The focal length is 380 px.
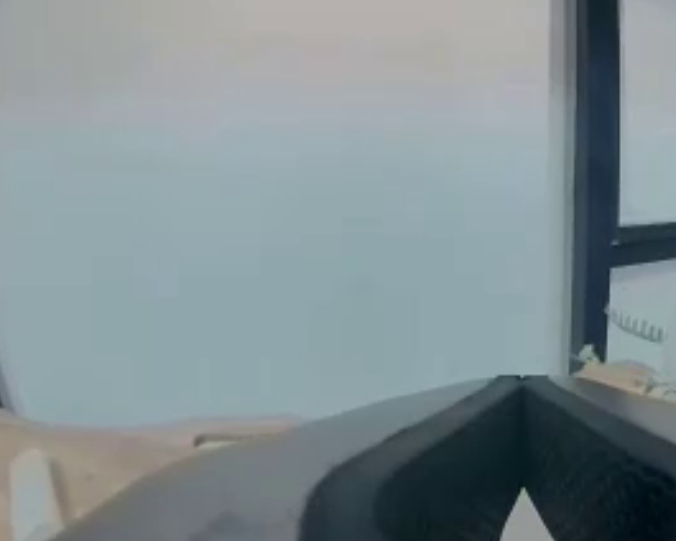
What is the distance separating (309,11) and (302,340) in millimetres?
712

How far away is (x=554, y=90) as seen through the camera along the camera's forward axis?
2.420 ft

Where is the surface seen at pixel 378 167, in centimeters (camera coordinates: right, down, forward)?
(7.9, -21.7, 81.8)

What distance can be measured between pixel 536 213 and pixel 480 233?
150 mm

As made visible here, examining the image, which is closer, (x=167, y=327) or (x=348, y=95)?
(x=348, y=95)

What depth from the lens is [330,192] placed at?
33.04 inches

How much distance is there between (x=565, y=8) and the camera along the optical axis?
2.223 ft

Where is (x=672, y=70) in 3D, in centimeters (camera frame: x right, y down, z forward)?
(83.2, -51.8, 65.1)

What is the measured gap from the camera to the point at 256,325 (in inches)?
36.48

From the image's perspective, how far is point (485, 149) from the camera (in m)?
0.788

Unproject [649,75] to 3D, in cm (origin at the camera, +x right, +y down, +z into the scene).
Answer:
(74.6, -48.7, 66.4)

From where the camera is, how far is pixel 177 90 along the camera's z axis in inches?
31.94

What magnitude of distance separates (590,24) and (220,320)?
107.9 centimetres

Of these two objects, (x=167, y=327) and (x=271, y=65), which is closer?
(x=271, y=65)

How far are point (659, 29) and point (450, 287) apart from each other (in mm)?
887

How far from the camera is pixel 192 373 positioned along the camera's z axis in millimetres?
970

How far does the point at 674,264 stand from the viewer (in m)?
0.794

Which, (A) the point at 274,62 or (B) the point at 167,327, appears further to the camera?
(B) the point at 167,327

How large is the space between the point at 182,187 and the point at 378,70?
1.585 feet

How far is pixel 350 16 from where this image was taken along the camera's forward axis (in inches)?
29.15

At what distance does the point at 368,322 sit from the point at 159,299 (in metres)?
0.469
